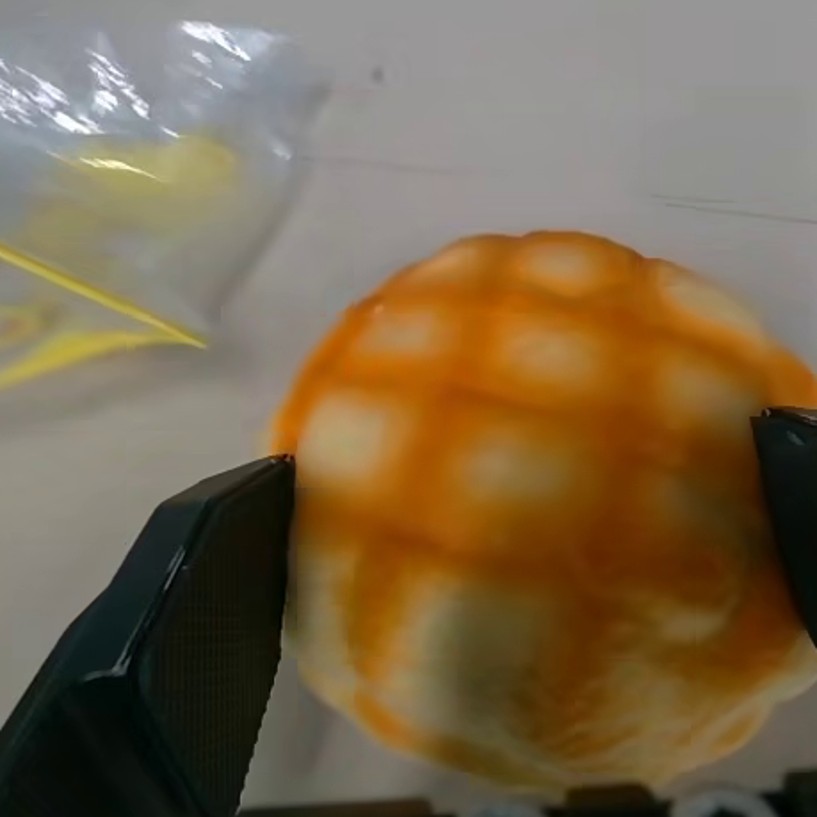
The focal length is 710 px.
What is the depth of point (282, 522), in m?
0.09
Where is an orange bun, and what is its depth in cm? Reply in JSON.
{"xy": [540, 511], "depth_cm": 7.8}
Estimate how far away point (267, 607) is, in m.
0.08
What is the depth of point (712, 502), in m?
0.08
